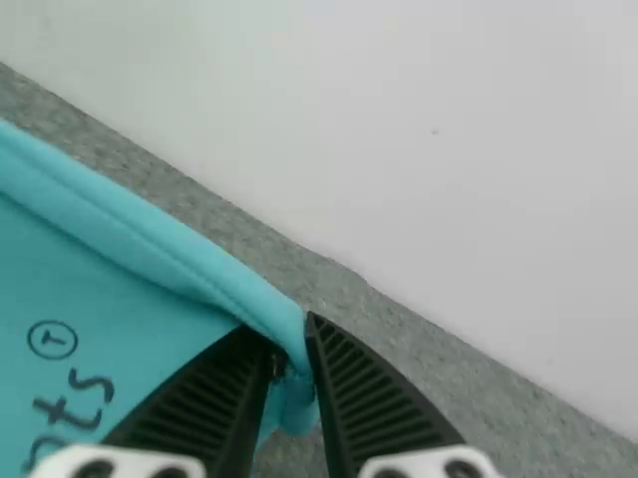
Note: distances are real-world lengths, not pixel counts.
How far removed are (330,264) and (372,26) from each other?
0.168 metres

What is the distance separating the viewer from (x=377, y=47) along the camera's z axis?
27.5 centimetres

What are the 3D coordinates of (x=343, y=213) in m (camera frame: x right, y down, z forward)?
(0.012, -0.021, 0.356)

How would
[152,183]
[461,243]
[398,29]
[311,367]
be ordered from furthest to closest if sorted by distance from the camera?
[461,243]
[152,183]
[398,29]
[311,367]

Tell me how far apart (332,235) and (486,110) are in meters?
0.149

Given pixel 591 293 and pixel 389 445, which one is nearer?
pixel 389 445

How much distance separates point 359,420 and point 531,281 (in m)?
0.313

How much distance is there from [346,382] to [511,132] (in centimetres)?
24.7

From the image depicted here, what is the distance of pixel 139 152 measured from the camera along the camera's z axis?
1.034 feet

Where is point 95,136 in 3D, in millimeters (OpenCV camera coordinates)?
(-156, -69, 302)

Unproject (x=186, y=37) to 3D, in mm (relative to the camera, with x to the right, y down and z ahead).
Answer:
(-89, -128, 285)

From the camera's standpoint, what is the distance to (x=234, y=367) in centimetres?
10.3

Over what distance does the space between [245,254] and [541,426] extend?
27.6 centimetres

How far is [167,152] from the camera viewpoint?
0.336 meters

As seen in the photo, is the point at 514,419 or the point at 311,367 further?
the point at 514,419

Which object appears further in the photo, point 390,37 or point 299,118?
point 299,118

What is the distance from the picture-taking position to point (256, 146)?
0.330 metres

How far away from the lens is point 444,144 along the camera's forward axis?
306mm

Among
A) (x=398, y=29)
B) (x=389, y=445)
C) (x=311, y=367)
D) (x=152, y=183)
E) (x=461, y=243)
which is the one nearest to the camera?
(x=389, y=445)

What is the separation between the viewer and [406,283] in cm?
38.3

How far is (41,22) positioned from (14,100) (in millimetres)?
54

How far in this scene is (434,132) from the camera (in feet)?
0.992

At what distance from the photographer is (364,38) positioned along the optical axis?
273mm
